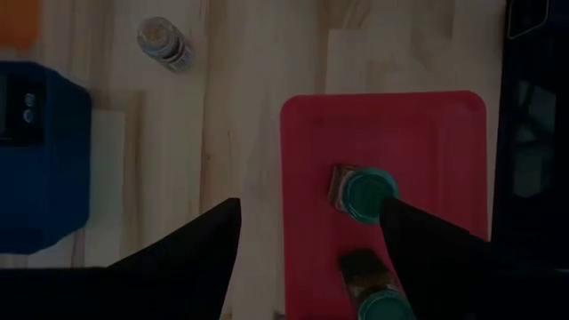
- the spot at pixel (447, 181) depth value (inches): 12.8
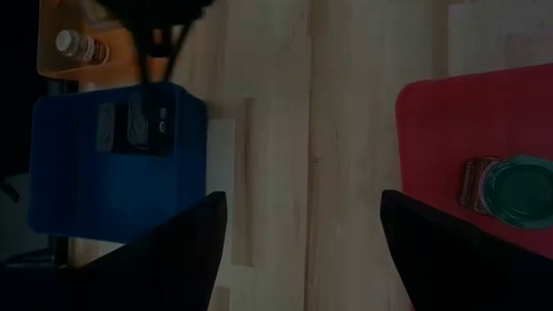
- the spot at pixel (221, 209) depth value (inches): 3.8
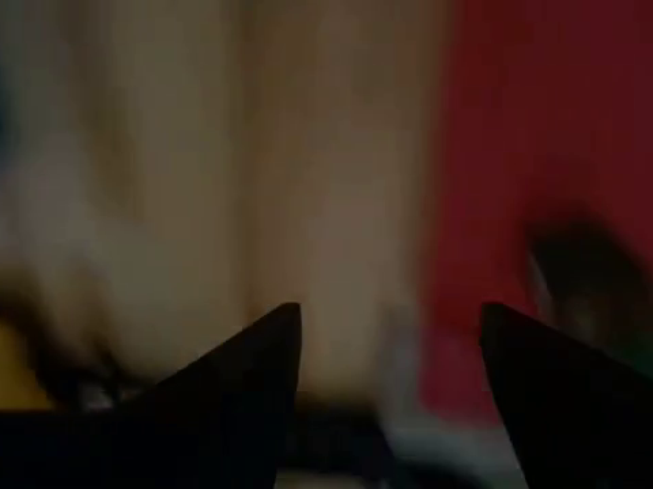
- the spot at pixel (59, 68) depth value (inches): 9.5
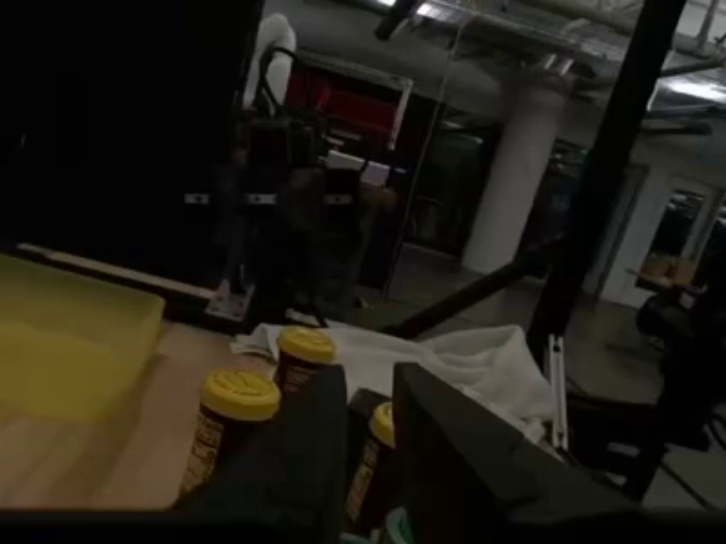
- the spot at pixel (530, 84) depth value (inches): 195.3
